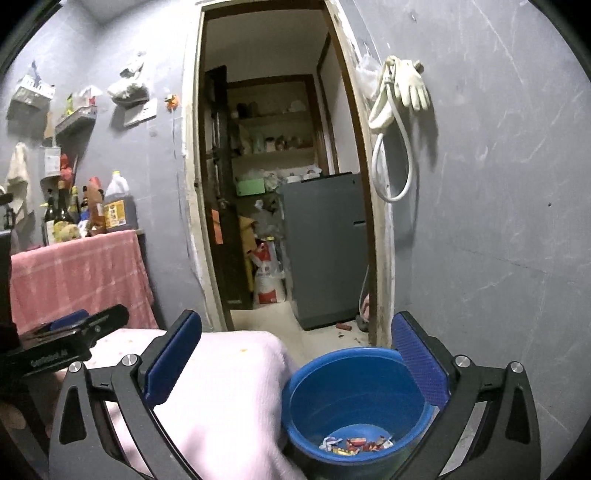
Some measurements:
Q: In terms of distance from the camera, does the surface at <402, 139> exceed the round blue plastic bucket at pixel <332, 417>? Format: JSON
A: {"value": true}
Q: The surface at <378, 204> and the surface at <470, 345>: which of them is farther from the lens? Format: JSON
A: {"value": "surface at <378, 204>"}
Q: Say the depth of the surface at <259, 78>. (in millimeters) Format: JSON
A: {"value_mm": 1802}
